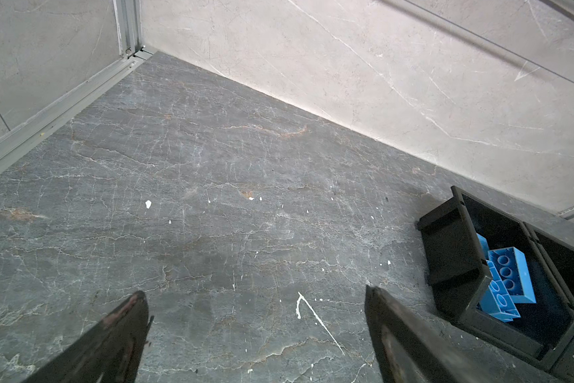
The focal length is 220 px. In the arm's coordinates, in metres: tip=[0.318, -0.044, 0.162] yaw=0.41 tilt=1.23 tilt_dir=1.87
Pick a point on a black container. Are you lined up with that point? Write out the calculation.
Black container: at (452, 285)
Going straight down, the gripper lands at: (208, 359)
Gap right in the image ≈ 0.294 m
Gap up in the image ≈ 0.074 m
Image right, in the arm's axes = (cos(yaw), sin(yaw)) = (cos(0.41), sin(0.41)) = (0.917, 0.399)
Image up, in the arm's axes = (-sin(yaw), cos(yaw)) = (-0.399, 0.917)
Move = gap right · image right + gap up · image up = 0.294 · (0.917, 0.399) + 0.074 · (-0.399, 0.917) = (0.240, 0.185) m
Target = tip + move = (0.318, -0.044) + (0.240, 0.185) = (0.558, 0.141) m
Distance to move = √(0.240² + 0.185²) = 0.303 m
Lined up (within 0.02 m)? 0.303 ≥ 0.02, so no
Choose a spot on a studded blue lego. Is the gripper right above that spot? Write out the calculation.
Studded blue lego: at (509, 260)
Going straight down, the gripper lands at: (208, 359)
Gap right in the image ≈ 0.385 m
Gap up in the image ≈ 0.102 m
Image right, in the arm's axes = (cos(yaw), sin(yaw)) = (cos(0.41), sin(0.41)) = (0.917, 0.399)
Image up, in the arm's axes = (-sin(yaw), cos(yaw)) = (-0.399, 0.917)
Move = gap right · image right + gap up · image up = 0.385 · (0.917, 0.399) + 0.102 · (-0.399, 0.917) = (0.312, 0.247) m
Target = tip + move = (0.318, -0.044) + (0.312, 0.247) = (0.630, 0.203) m
Distance to move = √(0.312² + 0.247²) = 0.398 m
Lined up (within 0.02 m)? 0.398 ≥ 0.02, so no
